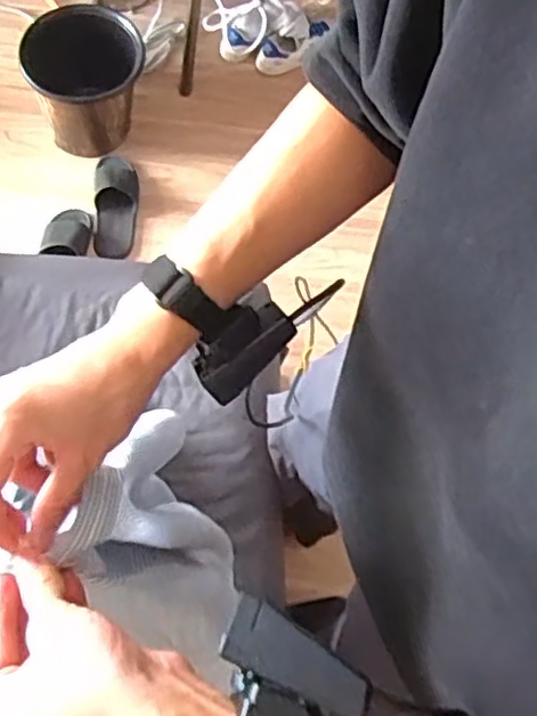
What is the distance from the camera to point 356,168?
1.436ft

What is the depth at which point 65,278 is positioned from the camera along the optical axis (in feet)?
3.680

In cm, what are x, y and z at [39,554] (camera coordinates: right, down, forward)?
(-13.5, 10.9, 44.7)

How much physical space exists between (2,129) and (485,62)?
1.561m

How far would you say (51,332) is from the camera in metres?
1.102

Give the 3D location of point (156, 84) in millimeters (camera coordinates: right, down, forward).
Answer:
(-284, -697, 1730)

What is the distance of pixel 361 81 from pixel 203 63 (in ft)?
4.961

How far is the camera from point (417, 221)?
1.257 feet

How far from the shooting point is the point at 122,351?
43.5 centimetres

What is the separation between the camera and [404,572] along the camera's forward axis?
1.692 feet

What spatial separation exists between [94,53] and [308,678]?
1379 mm

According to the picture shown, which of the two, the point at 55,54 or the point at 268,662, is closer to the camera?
the point at 268,662

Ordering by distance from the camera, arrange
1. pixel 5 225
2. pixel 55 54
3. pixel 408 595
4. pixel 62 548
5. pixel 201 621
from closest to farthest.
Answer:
pixel 62 548 < pixel 408 595 < pixel 201 621 < pixel 55 54 < pixel 5 225

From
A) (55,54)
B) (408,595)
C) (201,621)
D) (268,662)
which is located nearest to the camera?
(268,662)

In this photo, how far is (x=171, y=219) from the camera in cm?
164.7

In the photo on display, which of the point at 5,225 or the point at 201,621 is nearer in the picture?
the point at 201,621

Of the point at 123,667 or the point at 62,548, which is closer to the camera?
the point at 123,667

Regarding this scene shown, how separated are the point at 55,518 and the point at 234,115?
1.513 meters

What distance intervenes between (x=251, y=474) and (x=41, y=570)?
665mm

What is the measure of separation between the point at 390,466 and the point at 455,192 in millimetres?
216

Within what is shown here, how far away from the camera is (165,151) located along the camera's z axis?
1.681 meters

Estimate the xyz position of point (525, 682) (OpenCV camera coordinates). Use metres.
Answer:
(0.113, 0.139, 0.385)

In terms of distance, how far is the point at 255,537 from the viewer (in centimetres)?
107.1
